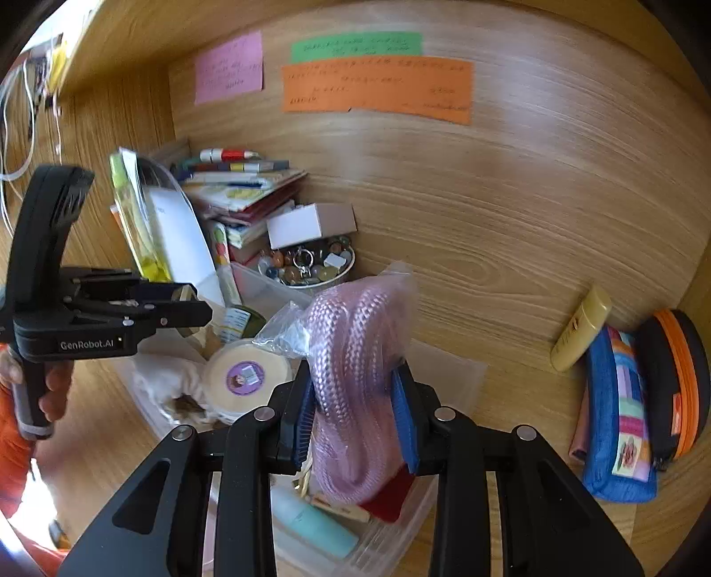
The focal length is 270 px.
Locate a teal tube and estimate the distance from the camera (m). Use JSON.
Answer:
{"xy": [310, 518], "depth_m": 0.140}

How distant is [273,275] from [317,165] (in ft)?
0.459

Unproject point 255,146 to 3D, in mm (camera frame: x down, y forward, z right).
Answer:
(-201, 316, -130)

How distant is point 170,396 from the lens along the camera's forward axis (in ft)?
0.471

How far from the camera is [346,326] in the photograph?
0.296 feet

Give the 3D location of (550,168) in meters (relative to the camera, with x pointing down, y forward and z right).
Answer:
(-0.116, 0.182, 0.182)

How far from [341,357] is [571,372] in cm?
30.9

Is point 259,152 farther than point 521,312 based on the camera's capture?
Yes

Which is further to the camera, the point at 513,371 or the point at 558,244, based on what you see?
the point at 513,371

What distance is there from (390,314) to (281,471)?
0.213 feet

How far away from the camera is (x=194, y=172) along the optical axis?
0.305 metres

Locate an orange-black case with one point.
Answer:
(675, 377)

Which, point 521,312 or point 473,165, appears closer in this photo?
point 473,165

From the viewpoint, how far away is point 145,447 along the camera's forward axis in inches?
6.93

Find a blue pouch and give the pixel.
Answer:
[622, 416]

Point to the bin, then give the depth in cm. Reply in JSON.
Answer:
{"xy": [445, 373], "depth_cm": 18.8}

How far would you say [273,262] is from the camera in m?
0.292

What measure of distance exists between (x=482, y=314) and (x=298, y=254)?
226mm

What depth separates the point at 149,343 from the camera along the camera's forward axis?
15.7cm

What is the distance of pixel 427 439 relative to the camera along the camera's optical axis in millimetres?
69

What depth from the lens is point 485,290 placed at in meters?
0.288
